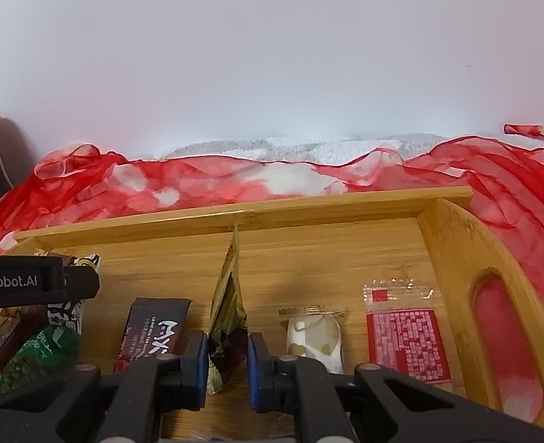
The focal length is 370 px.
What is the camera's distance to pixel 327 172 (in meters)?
0.347

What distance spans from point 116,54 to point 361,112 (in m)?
0.334

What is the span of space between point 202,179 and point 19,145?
0.419 m

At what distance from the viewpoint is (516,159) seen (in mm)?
328

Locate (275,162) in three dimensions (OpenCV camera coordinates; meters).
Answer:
(0.004, -0.060, 0.382)

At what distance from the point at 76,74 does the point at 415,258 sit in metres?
0.501

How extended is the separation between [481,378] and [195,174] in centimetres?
30.8

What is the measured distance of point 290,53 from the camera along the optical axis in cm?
42.7

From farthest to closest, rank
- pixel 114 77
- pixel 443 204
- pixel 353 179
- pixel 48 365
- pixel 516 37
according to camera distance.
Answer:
pixel 114 77 > pixel 516 37 > pixel 353 179 > pixel 443 204 > pixel 48 365

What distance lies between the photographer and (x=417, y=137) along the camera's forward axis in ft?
1.358

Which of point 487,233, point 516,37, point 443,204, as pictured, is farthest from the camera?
point 516,37

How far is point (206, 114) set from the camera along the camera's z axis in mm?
487

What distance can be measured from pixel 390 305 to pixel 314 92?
1.110 ft

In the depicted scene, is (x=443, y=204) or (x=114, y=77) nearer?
(x=443, y=204)

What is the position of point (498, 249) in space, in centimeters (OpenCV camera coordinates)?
(11.9, 1.2, 17.0)

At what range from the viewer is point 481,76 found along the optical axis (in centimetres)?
40.1

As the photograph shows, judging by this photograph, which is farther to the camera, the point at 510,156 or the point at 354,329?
the point at 510,156

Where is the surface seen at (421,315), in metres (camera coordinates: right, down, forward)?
(0.076, 0.045, 0.173)

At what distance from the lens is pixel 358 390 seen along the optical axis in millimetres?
84

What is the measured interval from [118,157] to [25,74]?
0.218 m

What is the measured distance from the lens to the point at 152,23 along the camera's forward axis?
1.361ft

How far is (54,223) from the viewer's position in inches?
13.71

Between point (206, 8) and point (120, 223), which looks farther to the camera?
point (206, 8)
